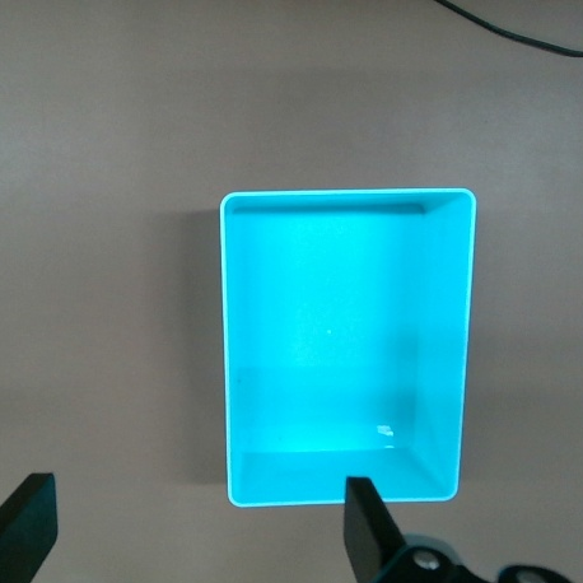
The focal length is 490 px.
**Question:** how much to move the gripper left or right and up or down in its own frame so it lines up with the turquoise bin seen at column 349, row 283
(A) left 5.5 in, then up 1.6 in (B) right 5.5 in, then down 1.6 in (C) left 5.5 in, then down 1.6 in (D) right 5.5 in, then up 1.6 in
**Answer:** (D)

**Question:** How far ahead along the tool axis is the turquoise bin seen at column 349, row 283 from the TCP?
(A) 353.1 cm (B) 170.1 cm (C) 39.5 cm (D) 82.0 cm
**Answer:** (C)

